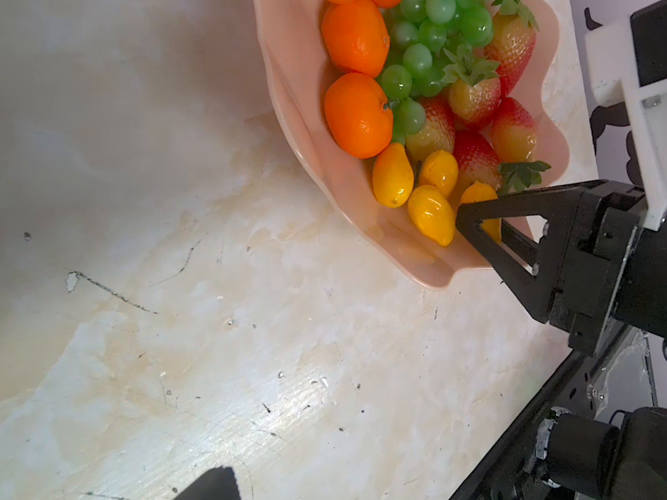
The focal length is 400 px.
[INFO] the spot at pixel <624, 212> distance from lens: 5.9 inches.
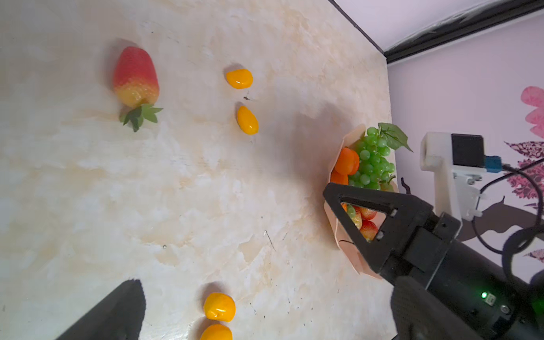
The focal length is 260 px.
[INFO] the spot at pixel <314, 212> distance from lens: 18.3 inches.
